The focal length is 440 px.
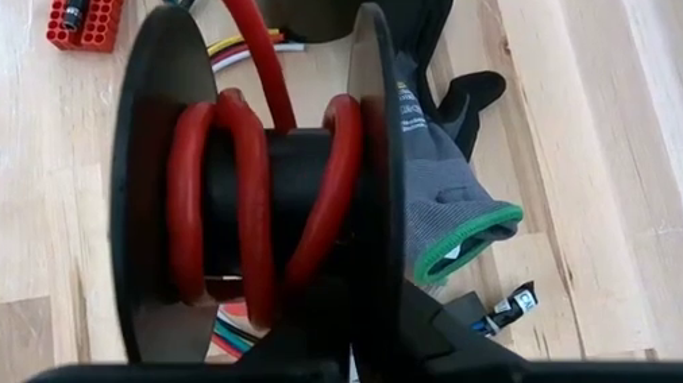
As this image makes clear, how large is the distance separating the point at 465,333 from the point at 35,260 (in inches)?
12.82

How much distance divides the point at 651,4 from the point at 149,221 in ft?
1.292

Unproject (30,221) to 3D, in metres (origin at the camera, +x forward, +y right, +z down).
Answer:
(0.295, -0.224, 0.022)

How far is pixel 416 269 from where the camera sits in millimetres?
214

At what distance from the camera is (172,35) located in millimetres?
91

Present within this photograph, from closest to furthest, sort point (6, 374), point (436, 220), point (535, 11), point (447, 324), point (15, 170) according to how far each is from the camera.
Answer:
1. point (447, 324)
2. point (436, 220)
3. point (6, 374)
4. point (15, 170)
5. point (535, 11)

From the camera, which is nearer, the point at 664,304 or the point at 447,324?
the point at 447,324

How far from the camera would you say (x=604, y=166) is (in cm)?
31.6

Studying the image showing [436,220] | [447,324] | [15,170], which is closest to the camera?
[447,324]

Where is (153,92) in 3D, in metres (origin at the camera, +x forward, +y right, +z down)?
(0.082, -0.036, -0.019)

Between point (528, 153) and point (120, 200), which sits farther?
point (528, 153)

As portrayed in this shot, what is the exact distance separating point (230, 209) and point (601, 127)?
310 mm

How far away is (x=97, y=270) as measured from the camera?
0.954 feet

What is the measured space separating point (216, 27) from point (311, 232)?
0.285m

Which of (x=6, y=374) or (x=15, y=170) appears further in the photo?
(x=15, y=170)

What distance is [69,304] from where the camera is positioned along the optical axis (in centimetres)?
28.6

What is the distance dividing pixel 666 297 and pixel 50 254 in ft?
1.375

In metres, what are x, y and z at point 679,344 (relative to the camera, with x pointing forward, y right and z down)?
(0.297, 0.217, 0.099)

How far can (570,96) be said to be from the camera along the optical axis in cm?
32.5

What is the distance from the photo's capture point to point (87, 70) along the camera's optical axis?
1.038 feet

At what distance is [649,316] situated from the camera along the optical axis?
11.78 inches

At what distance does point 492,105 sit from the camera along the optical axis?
12.67 inches

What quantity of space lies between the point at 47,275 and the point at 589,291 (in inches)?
14.57
